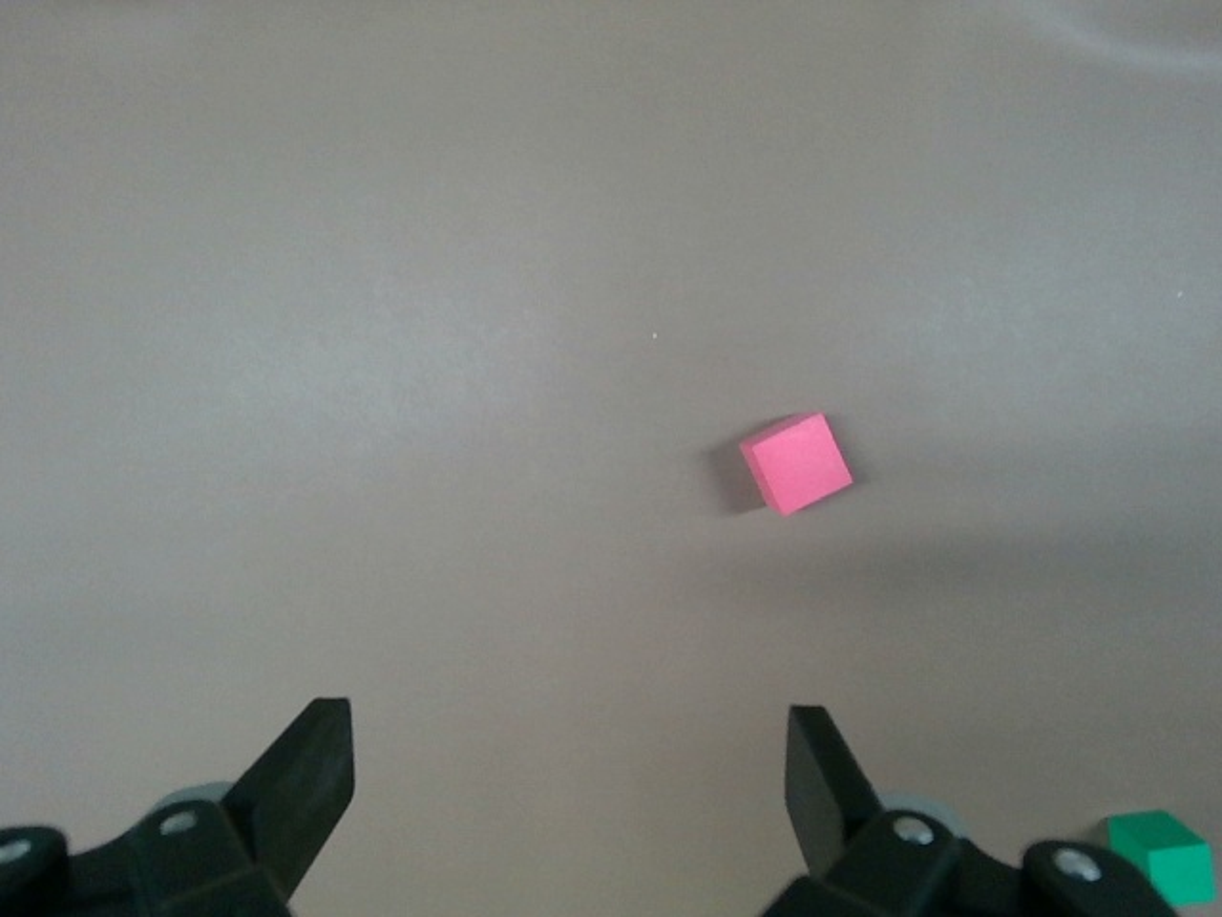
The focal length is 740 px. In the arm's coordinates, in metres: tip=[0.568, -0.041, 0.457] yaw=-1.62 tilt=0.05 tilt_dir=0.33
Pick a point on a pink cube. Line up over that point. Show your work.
Pink cube: pixel (795, 459)
Going straight down, the gripper lands at: (616, 518)
Gap right in the image ≈ 0.137 m
Gap up in the image ≈ 0.049 m
Image right, in the arm's axes = (cos(yaw), sin(yaw)) = (cos(-1.62), sin(-1.62)) = (-0.049, -0.999)
Image up, in the arm's axes = (-sin(yaw), cos(yaw)) = (0.999, -0.049)
Move = gap right × image right + gap up × image up = 0.137 × (-0.049, -0.999) + 0.049 × (0.999, -0.049) = (0.042, -0.139) m
New position = tip + move = (0.568, -0.041) + (0.042, -0.139) = (0.610, -0.180) m
Length of the move = √(0.042² + (-0.139)²) = 0.145 m
Lined up to begin with (within 0.02 m)? 0.145 ≥ 0.02, so no
